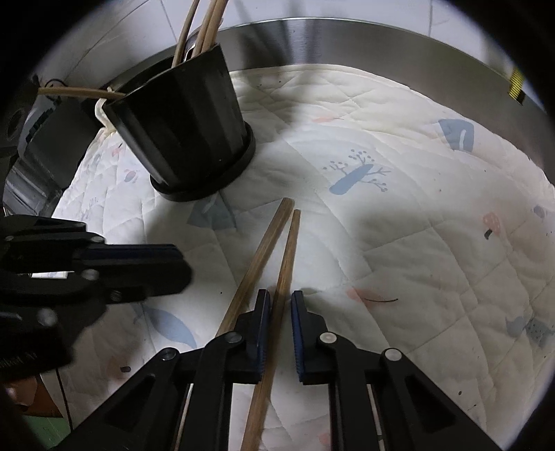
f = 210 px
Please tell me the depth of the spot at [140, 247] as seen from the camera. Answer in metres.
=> ~0.089 m.
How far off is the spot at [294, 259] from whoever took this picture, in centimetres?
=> ~13.8 cm.
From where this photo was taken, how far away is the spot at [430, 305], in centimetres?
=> ~10.8 cm.
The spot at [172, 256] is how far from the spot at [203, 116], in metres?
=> ~0.098 m.
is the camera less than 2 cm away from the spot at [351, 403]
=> No.
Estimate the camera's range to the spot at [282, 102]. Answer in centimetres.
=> ~21.5 cm.
